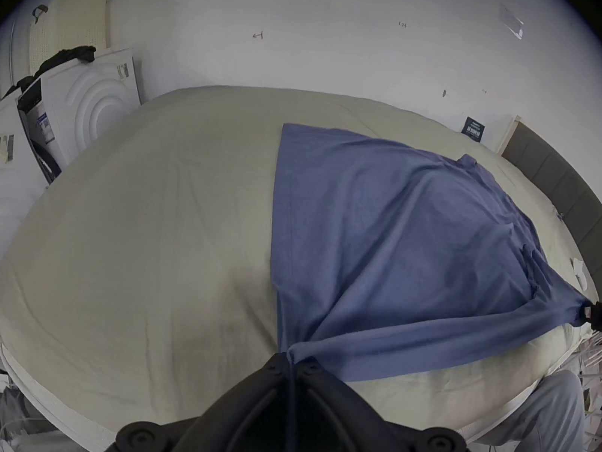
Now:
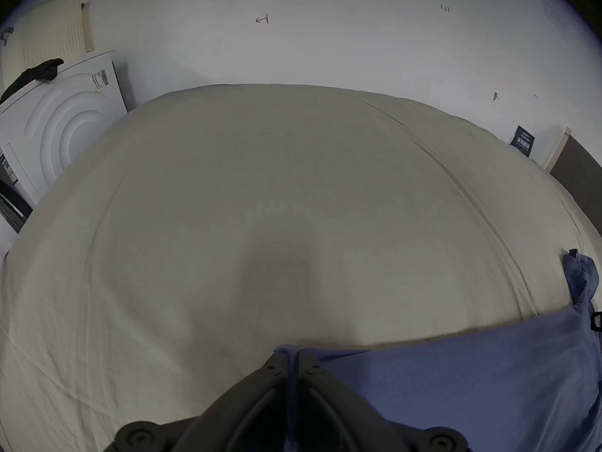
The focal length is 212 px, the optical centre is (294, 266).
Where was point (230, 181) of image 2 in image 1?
[255, 131]
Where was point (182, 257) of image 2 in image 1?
[239, 151]
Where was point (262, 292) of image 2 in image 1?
[280, 158]
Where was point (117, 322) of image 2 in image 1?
[203, 171]
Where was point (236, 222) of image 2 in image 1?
[264, 142]
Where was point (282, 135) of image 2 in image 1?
[279, 116]
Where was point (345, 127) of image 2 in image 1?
[316, 113]
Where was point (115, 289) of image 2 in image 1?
[198, 162]
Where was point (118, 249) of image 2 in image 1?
[195, 152]
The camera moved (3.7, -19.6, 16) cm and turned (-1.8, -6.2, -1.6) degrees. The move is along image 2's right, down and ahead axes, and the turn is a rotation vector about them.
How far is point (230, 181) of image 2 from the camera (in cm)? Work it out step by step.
Same point in image 1: (255, 131)
Lens distortion: too large to triangulate
Estimated depth ≈ 20.3 cm
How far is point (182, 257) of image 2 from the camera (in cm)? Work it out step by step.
Same point in image 1: (239, 151)
Lens distortion: too large to triangulate
Estimated depth ≈ 15.4 cm
